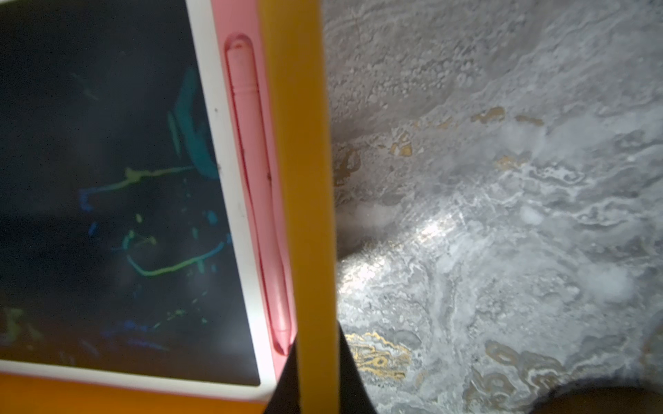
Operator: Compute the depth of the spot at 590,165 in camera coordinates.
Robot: 9.3 centimetres
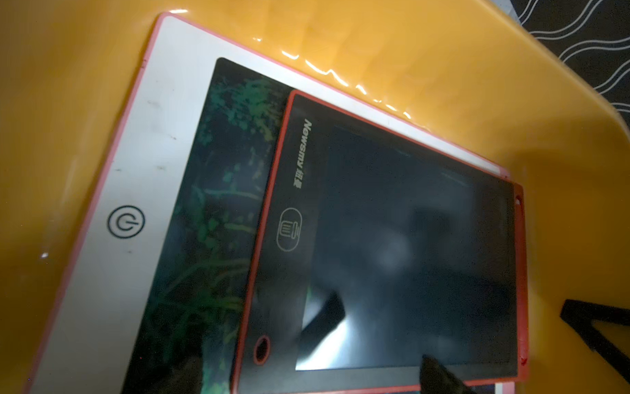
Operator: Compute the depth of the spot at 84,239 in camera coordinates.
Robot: 8.7 centimetres
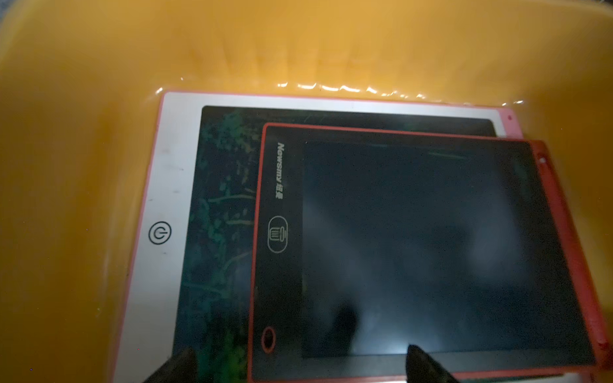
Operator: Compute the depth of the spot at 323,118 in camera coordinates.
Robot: 15.0 centimetres
